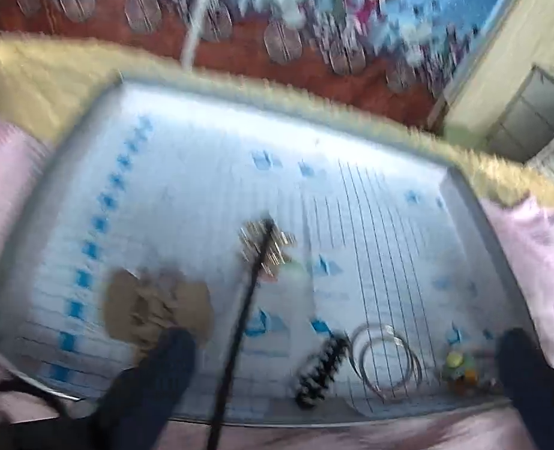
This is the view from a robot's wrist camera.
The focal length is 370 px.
- depth from camera for the spot at pixel [350, 282]
- ~254mm
- Range to the black ridged hair clip?
- ~203mm
